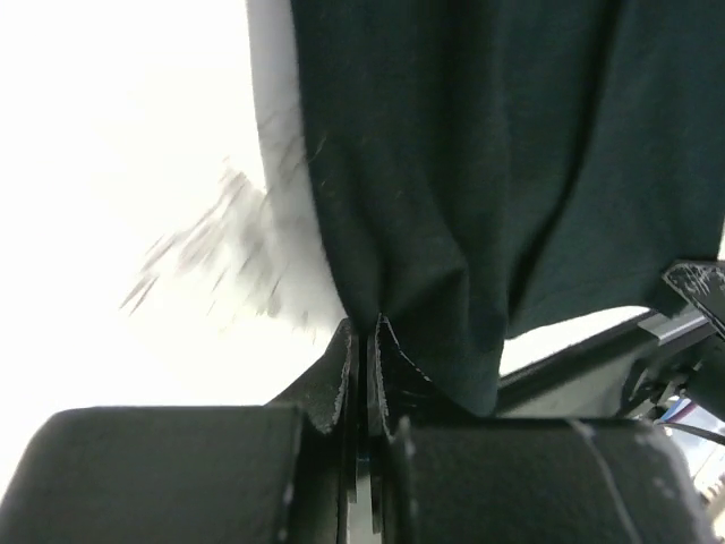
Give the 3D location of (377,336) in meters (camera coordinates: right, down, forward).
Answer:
(0.002, 0.017, 0.123)

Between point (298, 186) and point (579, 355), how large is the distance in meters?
0.24

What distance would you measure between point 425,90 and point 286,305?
0.08 metres

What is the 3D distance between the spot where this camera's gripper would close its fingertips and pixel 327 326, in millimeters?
21

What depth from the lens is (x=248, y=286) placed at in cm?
13.9

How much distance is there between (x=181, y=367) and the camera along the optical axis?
14.2 centimetres

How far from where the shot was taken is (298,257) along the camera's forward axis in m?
0.14

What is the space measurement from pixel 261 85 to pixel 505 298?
13.6 cm

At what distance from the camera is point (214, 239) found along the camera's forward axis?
0.415 feet

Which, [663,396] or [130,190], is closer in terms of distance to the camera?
[130,190]

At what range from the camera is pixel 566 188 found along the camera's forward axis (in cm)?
18.2

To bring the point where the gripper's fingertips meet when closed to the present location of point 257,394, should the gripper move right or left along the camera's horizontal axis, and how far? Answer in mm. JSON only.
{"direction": "left", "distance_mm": 39}

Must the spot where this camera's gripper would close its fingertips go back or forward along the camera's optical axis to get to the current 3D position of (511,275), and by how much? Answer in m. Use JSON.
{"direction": "forward", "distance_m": 0.048}

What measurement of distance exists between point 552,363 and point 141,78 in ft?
0.86

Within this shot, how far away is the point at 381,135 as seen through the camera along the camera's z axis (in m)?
0.13

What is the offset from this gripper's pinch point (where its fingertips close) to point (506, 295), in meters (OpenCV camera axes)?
(0.063, -0.009, 0.047)

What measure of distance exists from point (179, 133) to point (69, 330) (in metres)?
0.06

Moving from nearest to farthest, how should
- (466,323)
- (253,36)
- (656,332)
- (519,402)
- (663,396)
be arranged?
1. (253,36)
2. (466,323)
3. (519,402)
4. (656,332)
5. (663,396)

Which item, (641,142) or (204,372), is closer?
(204,372)

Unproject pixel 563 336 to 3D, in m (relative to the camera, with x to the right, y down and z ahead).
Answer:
(0.116, 0.037, 0.262)

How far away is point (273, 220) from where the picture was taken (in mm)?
133

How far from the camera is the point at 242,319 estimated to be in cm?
14.4

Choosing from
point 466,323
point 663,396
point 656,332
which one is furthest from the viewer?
point 663,396

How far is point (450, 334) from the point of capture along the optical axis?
180mm

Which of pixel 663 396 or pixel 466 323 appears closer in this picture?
pixel 466 323

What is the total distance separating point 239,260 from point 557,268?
14.7 centimetres

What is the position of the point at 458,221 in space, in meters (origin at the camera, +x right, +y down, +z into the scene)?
(0.033, -0.019, 0.162)
